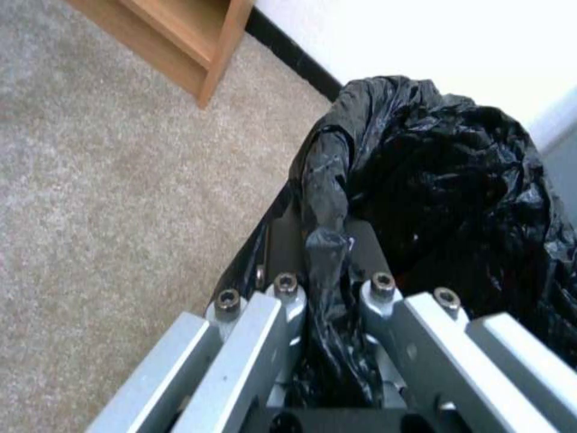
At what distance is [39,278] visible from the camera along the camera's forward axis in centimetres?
27.6

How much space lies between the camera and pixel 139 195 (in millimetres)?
373

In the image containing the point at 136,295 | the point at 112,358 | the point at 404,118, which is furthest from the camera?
the point at 136,295

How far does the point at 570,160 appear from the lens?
746 millimetres

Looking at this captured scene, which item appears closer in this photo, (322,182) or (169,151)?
(322,182)

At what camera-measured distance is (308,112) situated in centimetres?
72.3

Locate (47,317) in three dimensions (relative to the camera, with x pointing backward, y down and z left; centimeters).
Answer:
(-26.7, 6.9, 21.8)

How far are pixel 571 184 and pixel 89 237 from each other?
1.004 meters

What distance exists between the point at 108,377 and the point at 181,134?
278 mm

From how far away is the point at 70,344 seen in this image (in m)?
0.267

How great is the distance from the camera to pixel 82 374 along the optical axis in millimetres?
263

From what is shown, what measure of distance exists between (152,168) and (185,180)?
0.045 m

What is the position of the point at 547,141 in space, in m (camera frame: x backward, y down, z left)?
(-0.807, -0.157, -0.724)

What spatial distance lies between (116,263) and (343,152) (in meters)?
0.290

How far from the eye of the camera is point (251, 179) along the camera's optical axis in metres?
0.507

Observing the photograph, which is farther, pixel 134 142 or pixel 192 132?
pixel 192 132

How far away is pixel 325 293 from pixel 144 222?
327 mm

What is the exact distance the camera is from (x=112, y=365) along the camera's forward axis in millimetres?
279

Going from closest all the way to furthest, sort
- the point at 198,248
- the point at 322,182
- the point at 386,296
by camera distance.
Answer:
the point at 386,296 → the point at 322,182 → the point at 198,248

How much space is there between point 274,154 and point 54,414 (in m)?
0.431

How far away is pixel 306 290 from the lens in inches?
3.85

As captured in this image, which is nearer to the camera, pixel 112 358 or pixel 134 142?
pixel 112 358

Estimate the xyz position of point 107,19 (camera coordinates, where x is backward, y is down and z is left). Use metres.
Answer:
(-0.453, -0.229, 0.278)
